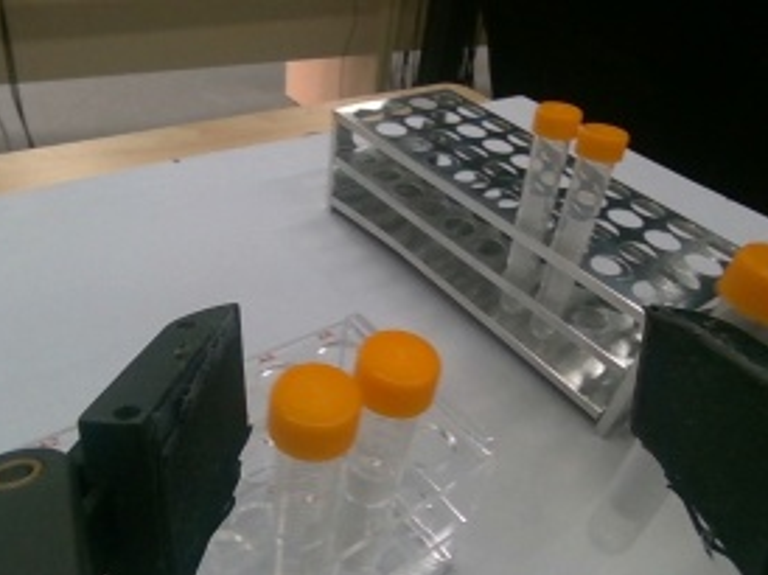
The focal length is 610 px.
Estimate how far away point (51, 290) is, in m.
0.332
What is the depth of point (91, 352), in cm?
30.2
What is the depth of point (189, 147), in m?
0.524
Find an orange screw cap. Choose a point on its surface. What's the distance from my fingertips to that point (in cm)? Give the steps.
Where the fingertips would meet: at (432, 347), depth ≈ 11.2 cm
Orange screw cap: at (396, 371), depth ≈ 14.3 cm
Ahead = object depth - fingertip depth = 14.3 - 11.2 = 3.1 cm
Right of the fingertips ≈ -0.6 cm
Down from the fingertips ≈ 0.6 cm
Total distance = √(ahead² + right² + down²) = √(3.1² + (-0.6)² + 0.6²) = 3.2 cm
